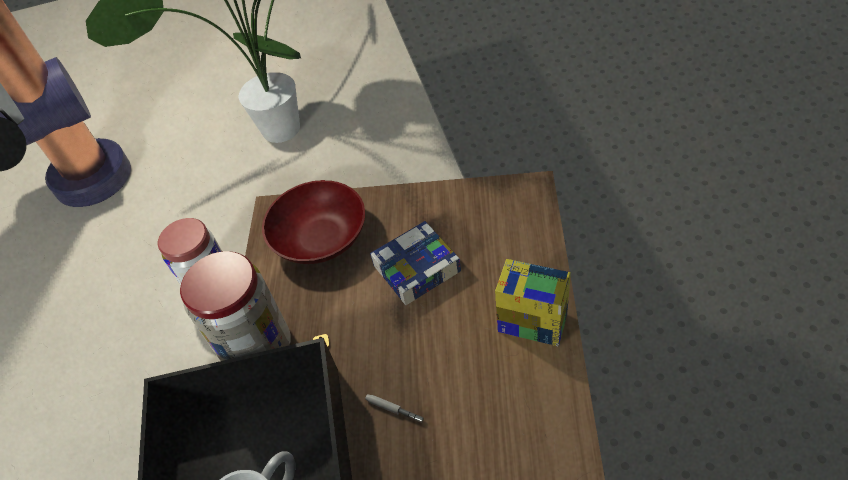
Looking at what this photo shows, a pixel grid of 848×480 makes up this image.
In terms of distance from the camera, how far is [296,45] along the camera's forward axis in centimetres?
124.5

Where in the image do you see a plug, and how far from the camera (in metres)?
(392, 407), 0.784 metres

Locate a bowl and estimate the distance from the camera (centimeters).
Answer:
(314, 222), 97.5 centimeters

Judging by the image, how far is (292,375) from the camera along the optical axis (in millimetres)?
814

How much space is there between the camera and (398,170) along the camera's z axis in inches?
40.36

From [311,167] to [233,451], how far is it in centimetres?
43.8

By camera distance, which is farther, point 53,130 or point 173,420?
point 53,130

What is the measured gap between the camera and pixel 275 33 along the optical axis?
1.275 meters

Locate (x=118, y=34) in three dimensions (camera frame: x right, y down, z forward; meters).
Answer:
(-0.388, -0.261, 0.893)

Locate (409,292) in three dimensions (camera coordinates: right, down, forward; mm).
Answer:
(-18, 64, 862)

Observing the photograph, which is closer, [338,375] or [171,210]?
[338,375]

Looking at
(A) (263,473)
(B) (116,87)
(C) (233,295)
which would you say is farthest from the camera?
(B) (116,87)

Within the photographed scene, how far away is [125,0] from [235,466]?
23.09 inches

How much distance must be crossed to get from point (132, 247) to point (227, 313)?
13.16 inches

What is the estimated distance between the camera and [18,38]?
87.6 centimetres

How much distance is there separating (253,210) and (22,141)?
411mm

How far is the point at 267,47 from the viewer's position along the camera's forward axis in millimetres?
1012

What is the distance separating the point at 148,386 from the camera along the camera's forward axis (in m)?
0.763

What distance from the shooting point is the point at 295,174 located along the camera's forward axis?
1045mm
